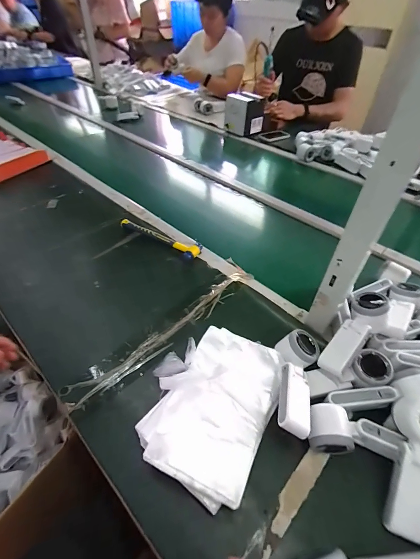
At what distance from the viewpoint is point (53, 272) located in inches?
27.63

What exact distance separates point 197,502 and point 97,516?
38.5 cm

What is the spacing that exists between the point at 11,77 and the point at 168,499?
254.8cm

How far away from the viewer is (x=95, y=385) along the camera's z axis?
477 millimetres

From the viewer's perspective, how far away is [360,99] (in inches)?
57.04

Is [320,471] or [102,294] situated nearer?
[320,471]

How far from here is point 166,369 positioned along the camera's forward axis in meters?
0.48

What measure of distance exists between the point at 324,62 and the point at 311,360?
5.032 feet

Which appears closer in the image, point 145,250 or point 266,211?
point 145,250

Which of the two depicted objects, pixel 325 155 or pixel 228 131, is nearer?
pixel 325 155

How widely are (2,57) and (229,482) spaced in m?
2.59

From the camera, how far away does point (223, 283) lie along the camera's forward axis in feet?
2.10

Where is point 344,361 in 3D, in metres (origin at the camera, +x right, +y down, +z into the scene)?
(0.208, 0.127, 0.440)

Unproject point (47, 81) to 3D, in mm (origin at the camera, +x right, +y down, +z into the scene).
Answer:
(-1138, -1388, 1991)

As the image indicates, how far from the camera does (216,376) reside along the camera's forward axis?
42.8cm

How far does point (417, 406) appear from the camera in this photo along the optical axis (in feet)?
1.22

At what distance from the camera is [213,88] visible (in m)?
1.69

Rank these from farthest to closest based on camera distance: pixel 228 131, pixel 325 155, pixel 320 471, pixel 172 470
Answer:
pixel 228 131, pixel 325 155, pixel 320 471, pixel 172 470

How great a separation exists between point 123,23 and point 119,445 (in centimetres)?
270.2

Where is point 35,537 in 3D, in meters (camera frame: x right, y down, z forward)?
(-0.346, 0.513, 0.565)

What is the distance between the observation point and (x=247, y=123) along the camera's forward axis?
4.204 feet

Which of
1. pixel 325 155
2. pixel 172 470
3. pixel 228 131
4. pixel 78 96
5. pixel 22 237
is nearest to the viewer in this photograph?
pixel 172 470

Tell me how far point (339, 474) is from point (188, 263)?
1.599 feet
